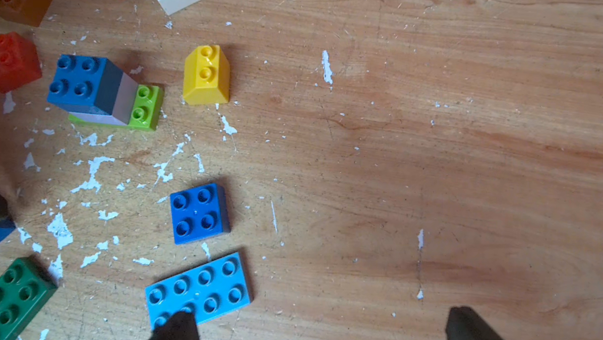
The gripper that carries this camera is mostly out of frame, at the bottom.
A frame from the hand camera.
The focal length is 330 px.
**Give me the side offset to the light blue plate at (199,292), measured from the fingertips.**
8.1 centimeters to the left.

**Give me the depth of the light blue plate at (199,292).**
21.5 centimeters.

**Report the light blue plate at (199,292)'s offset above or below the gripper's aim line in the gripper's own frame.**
9.2 centimeters down.

